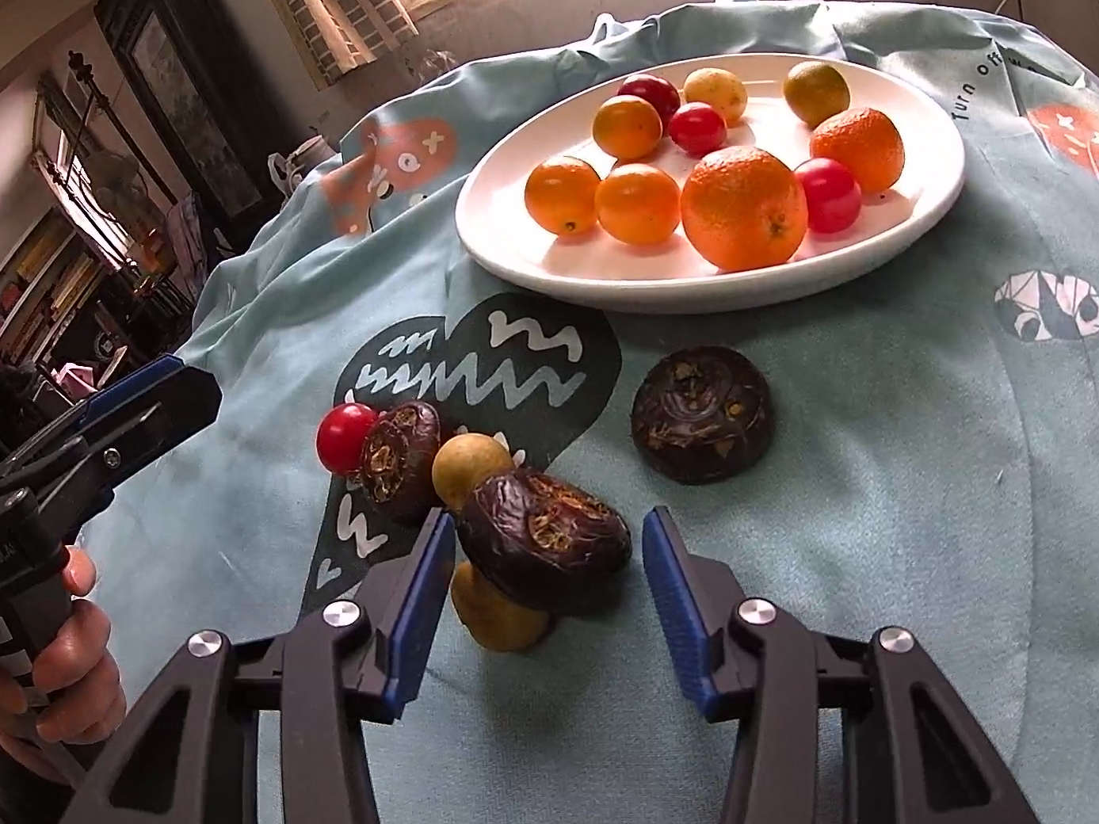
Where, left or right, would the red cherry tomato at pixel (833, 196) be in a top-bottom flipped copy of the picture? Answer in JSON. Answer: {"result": "right"}
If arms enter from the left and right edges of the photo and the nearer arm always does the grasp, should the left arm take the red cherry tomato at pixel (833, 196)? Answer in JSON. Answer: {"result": "no"}
